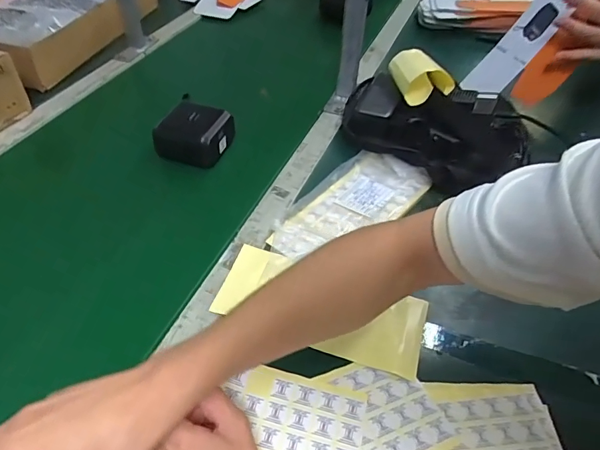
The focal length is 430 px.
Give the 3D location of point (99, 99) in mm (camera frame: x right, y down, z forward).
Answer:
(-363, -227, 747)

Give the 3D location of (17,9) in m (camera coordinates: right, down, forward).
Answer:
(-0.630, -0.481, 0.907)

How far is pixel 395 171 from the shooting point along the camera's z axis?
0.584 meters

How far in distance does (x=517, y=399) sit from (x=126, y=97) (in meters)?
0.783

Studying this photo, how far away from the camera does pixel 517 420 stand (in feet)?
1.240

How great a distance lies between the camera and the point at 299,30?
42.75 inches

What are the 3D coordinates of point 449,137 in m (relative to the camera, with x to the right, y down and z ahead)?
(0.198, -0.117, 0.593)

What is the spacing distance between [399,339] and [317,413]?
4.40 inches

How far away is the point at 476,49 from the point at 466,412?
0.693m

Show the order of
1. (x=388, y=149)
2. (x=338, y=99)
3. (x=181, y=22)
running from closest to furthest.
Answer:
(x=388, y=149) → (x=338, y=99) → (x=181, y=22)

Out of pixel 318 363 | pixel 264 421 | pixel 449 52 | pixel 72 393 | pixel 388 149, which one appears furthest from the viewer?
pixel 449 52

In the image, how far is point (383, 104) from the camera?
0.622 meters

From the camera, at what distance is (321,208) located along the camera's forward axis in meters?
0.536

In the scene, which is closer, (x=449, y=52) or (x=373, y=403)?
(x=373, y=403)

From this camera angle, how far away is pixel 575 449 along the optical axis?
1.313ft

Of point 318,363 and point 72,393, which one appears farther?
point 318,363

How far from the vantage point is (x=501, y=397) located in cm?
38.8

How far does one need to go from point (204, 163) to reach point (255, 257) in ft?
0.635

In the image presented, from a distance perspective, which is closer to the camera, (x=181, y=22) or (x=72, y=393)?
(x=72, y=393)

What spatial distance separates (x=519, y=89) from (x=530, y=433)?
505 millimetres

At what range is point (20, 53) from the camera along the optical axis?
26.11 inches

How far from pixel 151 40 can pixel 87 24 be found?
13.6 centimetres

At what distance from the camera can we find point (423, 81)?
0.613 meters
